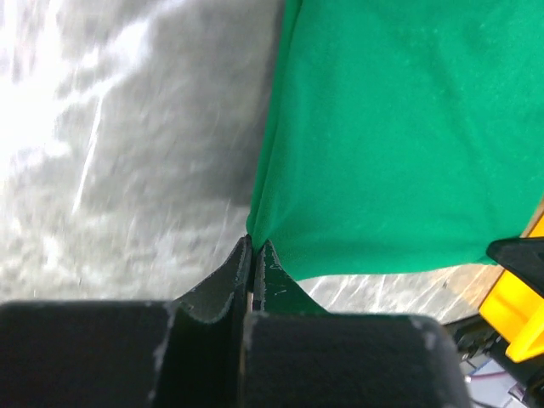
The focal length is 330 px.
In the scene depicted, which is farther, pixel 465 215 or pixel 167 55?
pixel 465 215

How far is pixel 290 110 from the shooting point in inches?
6.56

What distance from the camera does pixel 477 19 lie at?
0.181m

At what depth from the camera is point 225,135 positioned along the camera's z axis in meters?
0.166

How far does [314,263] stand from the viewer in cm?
21.4

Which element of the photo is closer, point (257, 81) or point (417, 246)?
point (257, 81)

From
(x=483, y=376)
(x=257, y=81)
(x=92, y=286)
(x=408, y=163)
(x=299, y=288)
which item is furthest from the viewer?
(x=483, y=376)

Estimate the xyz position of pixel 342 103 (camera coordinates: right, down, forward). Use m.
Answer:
(0.038, -0.055, 0.177)

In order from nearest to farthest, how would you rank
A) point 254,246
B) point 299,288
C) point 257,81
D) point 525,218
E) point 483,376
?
point 299,288 < point 254,246 < point 257,81 < point 525,218 < point 483,376

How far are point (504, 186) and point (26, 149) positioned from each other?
0.294 metres

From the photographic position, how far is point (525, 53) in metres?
0.203

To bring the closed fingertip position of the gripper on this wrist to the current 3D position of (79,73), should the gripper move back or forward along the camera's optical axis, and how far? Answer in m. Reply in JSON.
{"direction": "back", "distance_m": 0.020}

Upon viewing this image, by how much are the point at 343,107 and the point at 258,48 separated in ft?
0.183

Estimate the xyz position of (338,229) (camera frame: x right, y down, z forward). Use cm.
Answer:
(4.2, 1.4, 20.7)

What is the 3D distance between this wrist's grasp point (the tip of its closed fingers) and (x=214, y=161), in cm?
5.1

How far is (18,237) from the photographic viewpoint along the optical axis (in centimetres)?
15.1

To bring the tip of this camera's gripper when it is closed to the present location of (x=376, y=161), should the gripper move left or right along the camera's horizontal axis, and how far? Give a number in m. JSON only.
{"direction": "right", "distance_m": 0.070}

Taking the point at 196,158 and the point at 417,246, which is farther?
the point at 417,246

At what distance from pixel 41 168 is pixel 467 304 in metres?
0.430

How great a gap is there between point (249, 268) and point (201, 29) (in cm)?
10.0

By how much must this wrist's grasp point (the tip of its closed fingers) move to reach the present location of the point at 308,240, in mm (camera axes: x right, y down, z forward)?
(29, 3, 53)

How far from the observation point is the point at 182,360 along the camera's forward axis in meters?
0.042

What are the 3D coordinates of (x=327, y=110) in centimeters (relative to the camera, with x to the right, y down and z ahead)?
(3.0, -5.0, 17.6)

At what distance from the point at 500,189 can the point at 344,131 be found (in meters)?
0.143

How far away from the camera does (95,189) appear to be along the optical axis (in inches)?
6.07

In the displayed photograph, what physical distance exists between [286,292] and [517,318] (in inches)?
15.45

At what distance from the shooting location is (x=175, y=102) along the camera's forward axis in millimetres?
149
